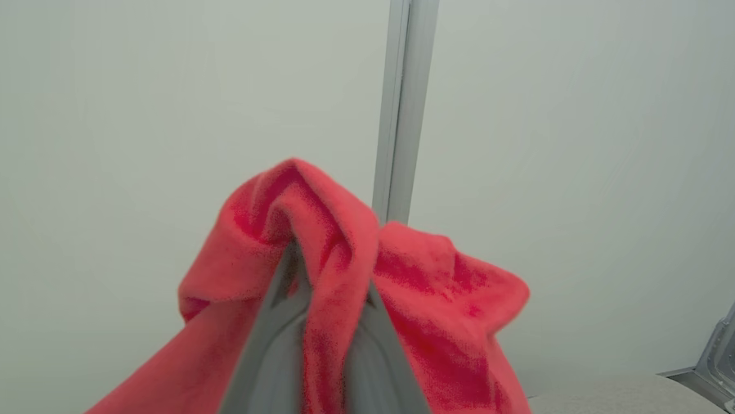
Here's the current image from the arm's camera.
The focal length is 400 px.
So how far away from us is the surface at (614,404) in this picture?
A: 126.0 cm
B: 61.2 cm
B

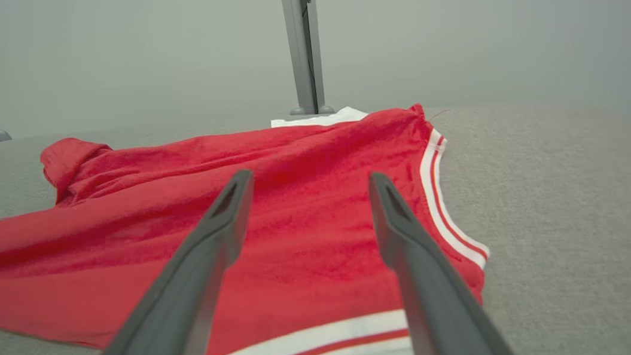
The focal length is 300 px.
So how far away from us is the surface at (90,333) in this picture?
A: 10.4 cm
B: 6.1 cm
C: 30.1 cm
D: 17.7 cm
D

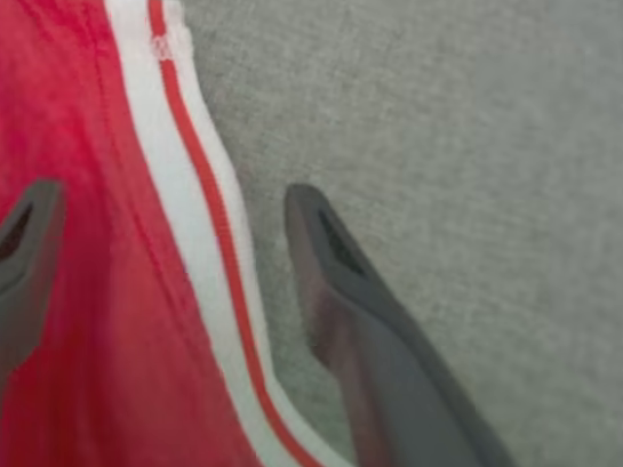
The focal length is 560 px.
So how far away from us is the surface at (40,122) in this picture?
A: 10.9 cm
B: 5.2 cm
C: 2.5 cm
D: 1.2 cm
A

